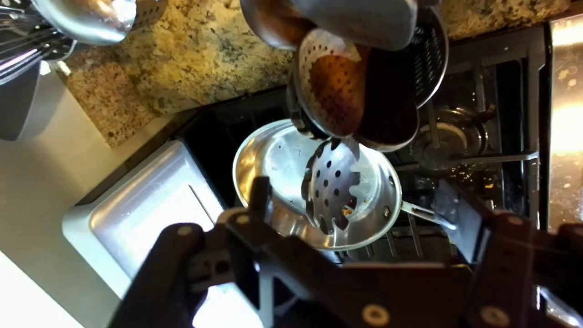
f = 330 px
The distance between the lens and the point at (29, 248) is 0.42 meters.
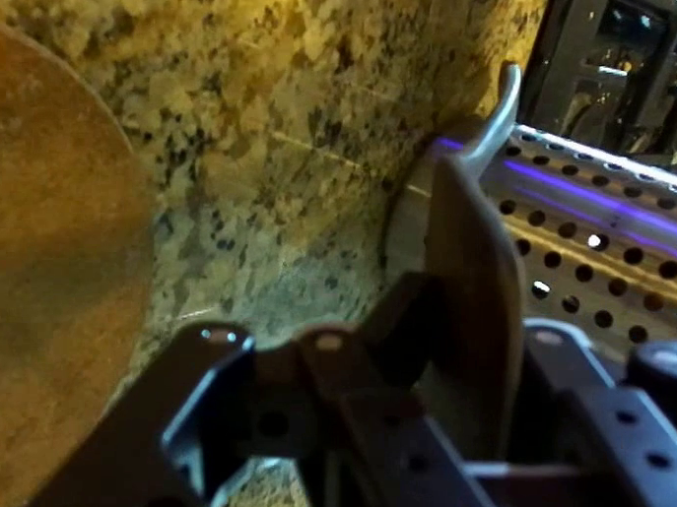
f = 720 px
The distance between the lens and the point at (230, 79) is 0.26 meters.
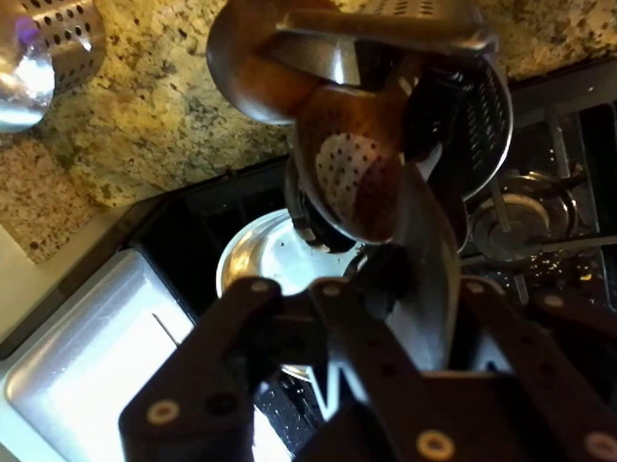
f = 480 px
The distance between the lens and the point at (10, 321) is 0.48 meters.
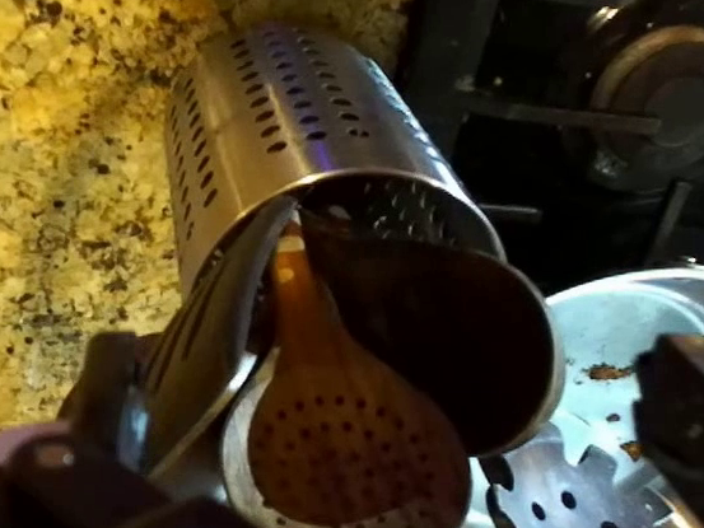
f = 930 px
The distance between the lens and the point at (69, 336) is 0.53 meters.
